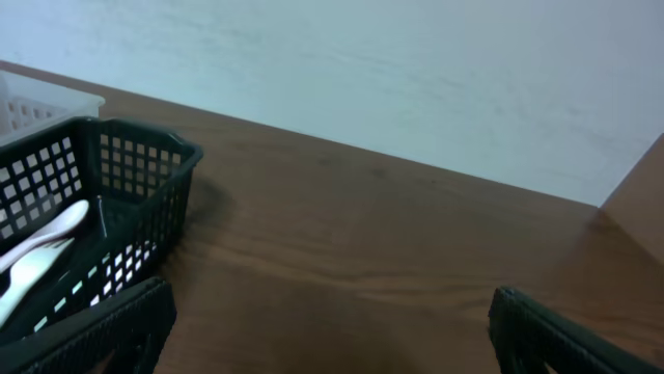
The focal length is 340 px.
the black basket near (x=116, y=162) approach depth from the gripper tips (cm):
23.6
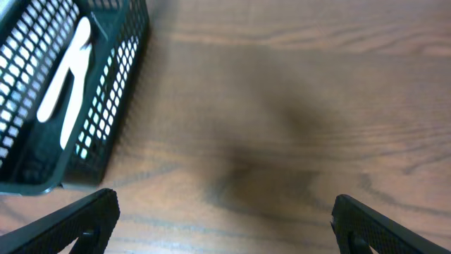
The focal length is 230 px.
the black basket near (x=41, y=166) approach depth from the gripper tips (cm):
14.4
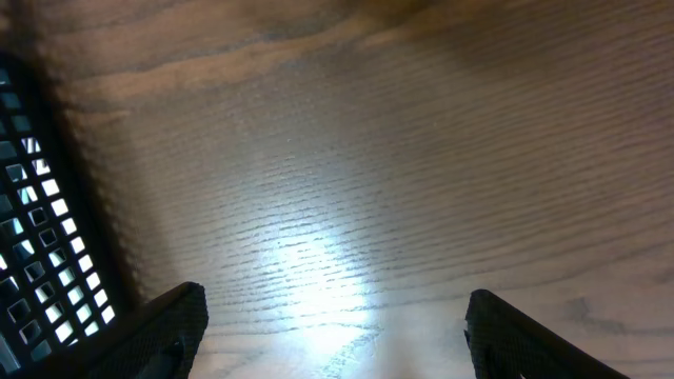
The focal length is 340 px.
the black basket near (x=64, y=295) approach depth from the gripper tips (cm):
7.1
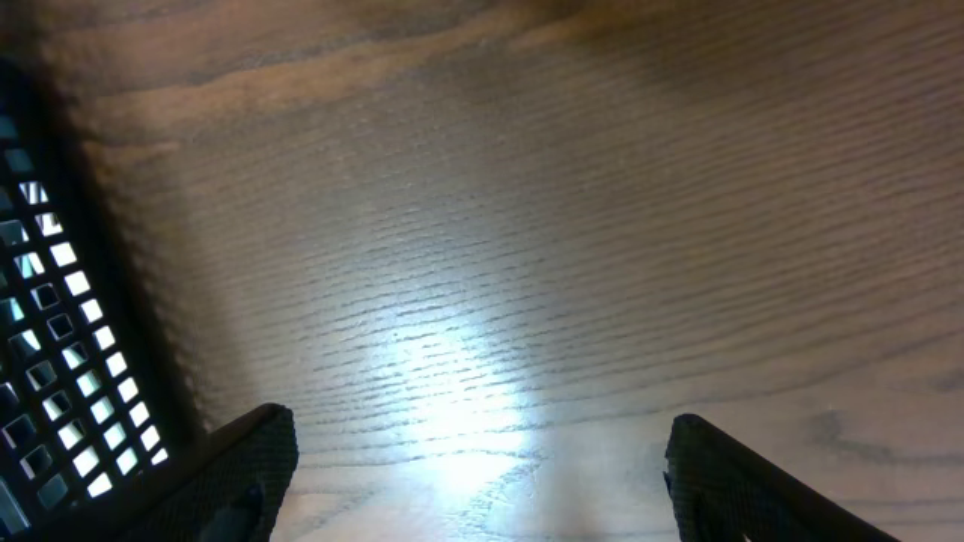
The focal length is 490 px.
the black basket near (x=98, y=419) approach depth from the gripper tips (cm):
7.3
